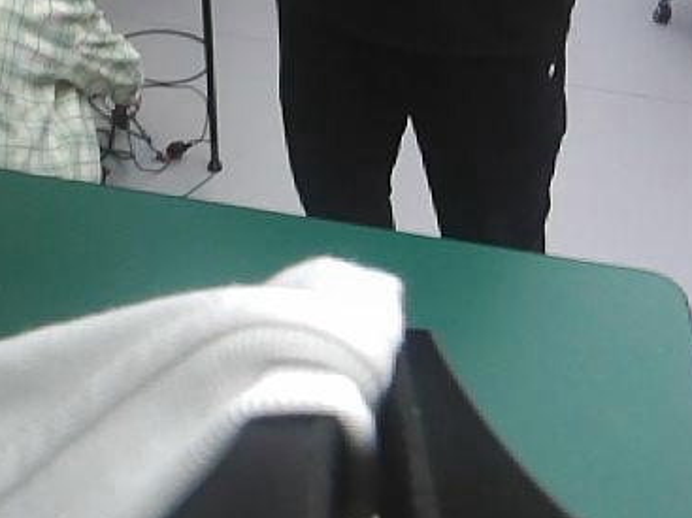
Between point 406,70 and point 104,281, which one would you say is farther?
point 406,70

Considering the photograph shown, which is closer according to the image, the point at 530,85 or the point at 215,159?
the point at 530,85

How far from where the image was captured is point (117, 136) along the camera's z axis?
7.211 feet

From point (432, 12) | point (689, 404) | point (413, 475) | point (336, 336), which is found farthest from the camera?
point (432, 12)

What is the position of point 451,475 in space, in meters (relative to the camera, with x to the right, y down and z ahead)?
(0.009, 0.019, 0.087)

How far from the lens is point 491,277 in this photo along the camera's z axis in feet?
2.709

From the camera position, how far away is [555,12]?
1.067 metres

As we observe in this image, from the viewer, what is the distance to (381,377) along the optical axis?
10.6 cm

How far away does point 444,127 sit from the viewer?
3.897 feet

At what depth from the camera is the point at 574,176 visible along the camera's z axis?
2211mm

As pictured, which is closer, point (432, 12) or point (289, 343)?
point (289, 343)

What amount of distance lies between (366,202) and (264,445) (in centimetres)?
128.7

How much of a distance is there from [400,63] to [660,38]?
1895mm

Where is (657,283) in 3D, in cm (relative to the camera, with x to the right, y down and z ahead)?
(27.7, 2.1, 83.7)

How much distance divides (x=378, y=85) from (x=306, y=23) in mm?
123

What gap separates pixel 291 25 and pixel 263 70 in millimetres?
1348

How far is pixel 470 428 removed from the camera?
3.74 inches

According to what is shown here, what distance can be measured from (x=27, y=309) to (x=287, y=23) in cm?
57.5

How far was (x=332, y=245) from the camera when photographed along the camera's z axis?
841 millimetres

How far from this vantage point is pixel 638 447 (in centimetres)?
71.2

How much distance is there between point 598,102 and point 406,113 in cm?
137.6

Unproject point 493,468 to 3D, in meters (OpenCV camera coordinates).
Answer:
(0.013, 0.019, 0.088)

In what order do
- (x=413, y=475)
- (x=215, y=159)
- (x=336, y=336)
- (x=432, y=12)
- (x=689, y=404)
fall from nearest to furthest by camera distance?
1. (x=413, y=475)
2. (x=336, y=336)
3. (x=689, y=404)
4. (x=432, y=12)
5. (x=215, y=159)
